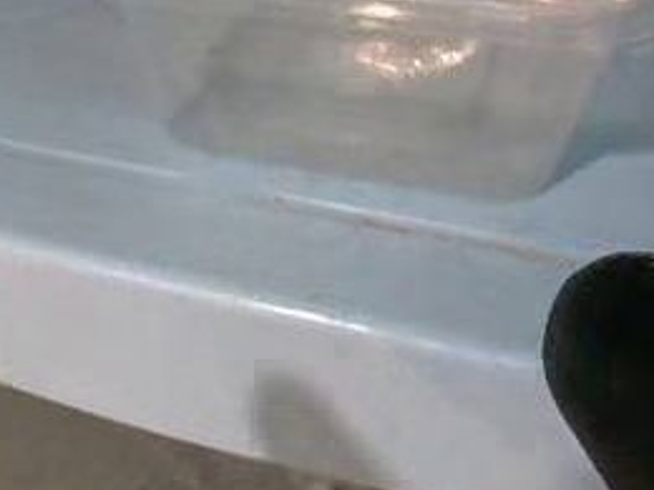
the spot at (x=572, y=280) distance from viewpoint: 10.6cm
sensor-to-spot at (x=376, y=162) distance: 23.1cm
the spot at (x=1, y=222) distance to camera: 21.1cm
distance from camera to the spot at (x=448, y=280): 20.1cm
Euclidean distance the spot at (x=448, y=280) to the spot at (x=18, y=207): 9.2cm
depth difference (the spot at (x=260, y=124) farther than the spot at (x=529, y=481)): 4.1cm
